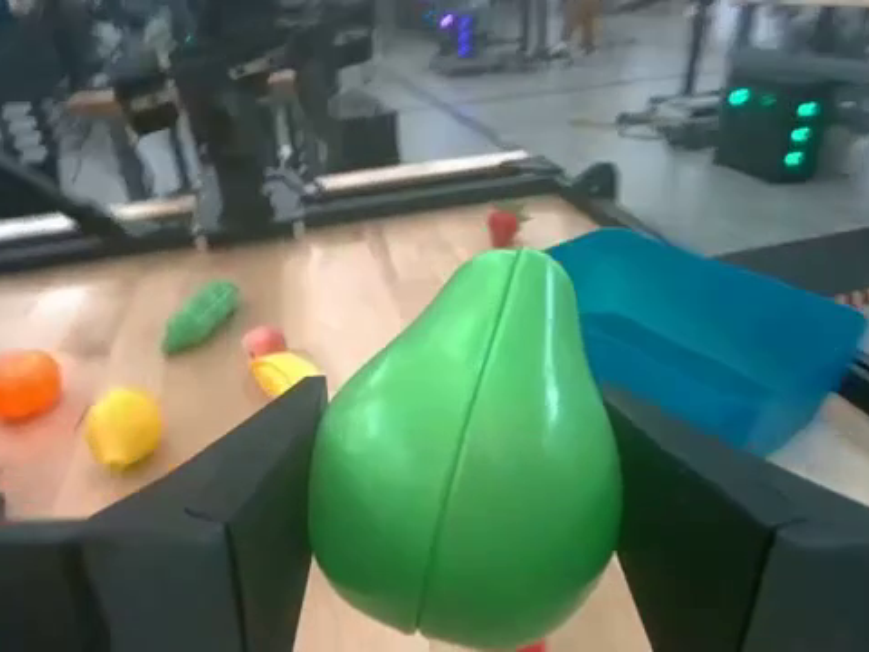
Distance of the blue tupperware at [728, 345] from the lens in centimetres? Answer in a sentence. The blue tupperware at [728, 345] sits about 39.9 centimeters away.
How far must the arm move sideways so the gripper is aligned with the blue tupperware at [728, 345] in centimetres? Tell me briefly. 21.4 centimeters to the right, approximately.
Please estimate the fingertips' distance from the green pear at [466, 508]. Answer in centimetres. Tell me briefly. approx 3.3 centimeters
